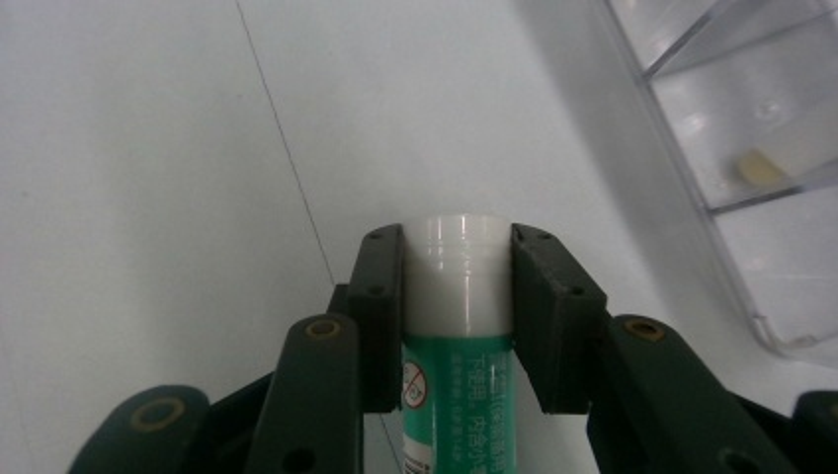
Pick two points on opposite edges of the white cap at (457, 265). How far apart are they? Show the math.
Actual size ≈ 2.2 cm
Opposite edges: (457, 216), (457, 336)
Size in pixels = 336 − 216 = 120 px
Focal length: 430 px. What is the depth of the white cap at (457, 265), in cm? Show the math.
Distance = focal length × actual size ÷ size in pixels = 430 × 2.2 ÷ 120 = 7.9 cm
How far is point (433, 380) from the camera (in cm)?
7.5
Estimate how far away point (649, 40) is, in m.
0.122
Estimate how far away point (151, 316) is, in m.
0.119
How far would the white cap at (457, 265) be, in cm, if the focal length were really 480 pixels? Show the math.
Distance = focal length × actual size ÷ size in pixels = 480 × 2.2 ÷ 120 = 8.8 cm
